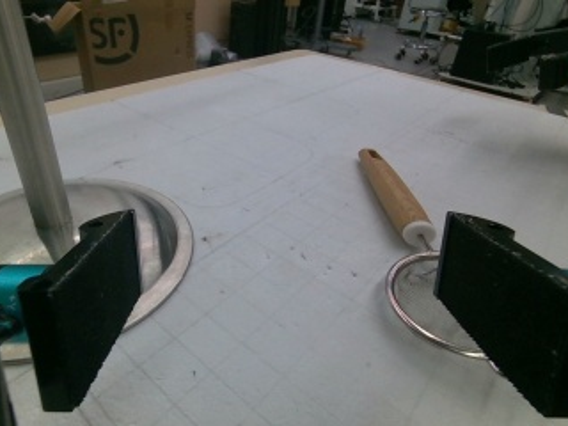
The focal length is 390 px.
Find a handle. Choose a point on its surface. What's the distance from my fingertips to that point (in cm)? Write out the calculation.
Where the fingertips would meet: at (283, 238), depth ≈ 11.4 cm
Handle: at (410, 222), depth ≈ 23.1 cm
Forward = object depth - fingertip depth = 23.1 - 11.4 = 11.7 cm
Right of the fingertips ≈ 8.7 cm
Down from the fingertips ≈ -0.2 cm
Straight-line distance = √(forward² + right² + down²) = √(11.7² + 8.7² + (-0.2)²) = 14.6 cm
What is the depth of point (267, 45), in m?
1.50
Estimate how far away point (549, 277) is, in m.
0.07
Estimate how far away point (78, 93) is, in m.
2.34
